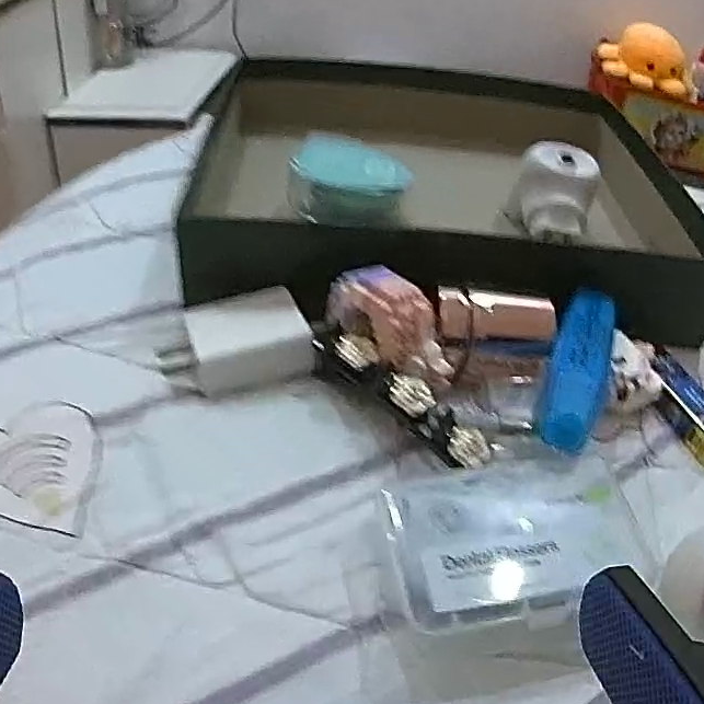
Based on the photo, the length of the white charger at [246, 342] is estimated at 0.07 metres.
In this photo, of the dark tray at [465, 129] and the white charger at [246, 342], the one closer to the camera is the white charger.
